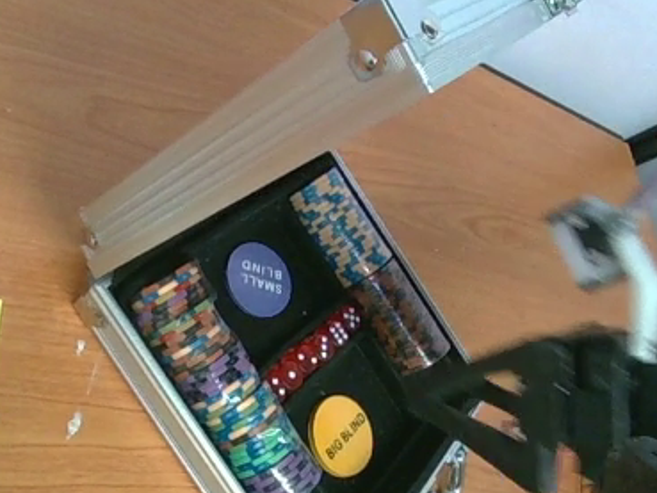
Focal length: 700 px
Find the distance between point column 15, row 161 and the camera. Depth: 35.6 centimeters.
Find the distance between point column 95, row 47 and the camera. Depth: 41.6 centimeters.
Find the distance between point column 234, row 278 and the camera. Depth: 41.1 centimeters.
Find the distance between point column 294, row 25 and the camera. Depth: 54.9 centimeters.
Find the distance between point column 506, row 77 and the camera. Depth: 78.3 centimeters.
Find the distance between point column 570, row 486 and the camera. Depth: 56.5 centimeters.
